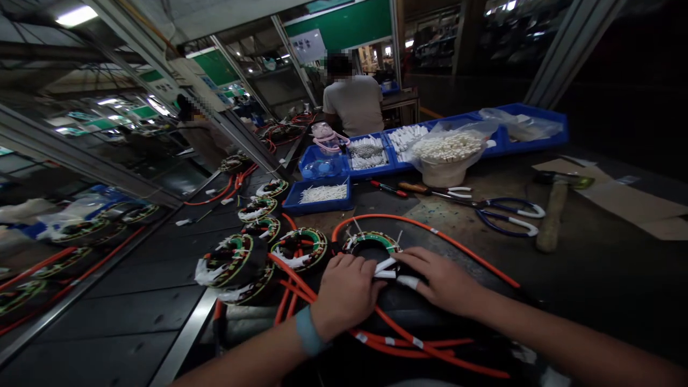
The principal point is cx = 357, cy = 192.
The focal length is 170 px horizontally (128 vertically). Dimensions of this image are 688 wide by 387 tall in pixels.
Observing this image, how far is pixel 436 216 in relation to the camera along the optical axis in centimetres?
40.1

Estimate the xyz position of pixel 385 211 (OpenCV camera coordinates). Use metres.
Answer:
(0.077, 0.068, 0.458)

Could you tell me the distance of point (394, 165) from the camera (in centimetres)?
53.1

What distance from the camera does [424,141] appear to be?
40.0cm

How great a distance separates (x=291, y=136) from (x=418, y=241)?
1282 millimetres

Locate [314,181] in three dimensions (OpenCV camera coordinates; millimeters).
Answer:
(-145, -48, 565)

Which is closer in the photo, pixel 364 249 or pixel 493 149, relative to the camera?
pixel 364 249

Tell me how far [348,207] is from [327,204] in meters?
0.06

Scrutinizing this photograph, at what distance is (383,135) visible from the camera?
24.31 inches

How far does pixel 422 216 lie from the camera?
0.41 m

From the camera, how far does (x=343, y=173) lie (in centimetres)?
54.1

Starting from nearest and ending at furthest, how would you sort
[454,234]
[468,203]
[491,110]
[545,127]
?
[454,234]
[468,203]
[545,127]
[491,110]

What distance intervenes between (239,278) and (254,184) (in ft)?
2.04

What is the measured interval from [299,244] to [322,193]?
0.22 m

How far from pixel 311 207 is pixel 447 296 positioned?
0.38 m

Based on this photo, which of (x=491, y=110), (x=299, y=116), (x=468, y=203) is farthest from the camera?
(x=299, y=116)

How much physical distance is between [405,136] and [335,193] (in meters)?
0.34

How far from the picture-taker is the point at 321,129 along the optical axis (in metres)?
0.56

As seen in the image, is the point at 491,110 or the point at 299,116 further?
the point at 299,116

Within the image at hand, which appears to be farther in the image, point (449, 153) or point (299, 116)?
point (299, 116)

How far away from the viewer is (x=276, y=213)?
0.53 meters

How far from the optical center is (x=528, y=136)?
18.96 inches

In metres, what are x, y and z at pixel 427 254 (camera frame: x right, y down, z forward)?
(0.109, 0.128, 0.262)
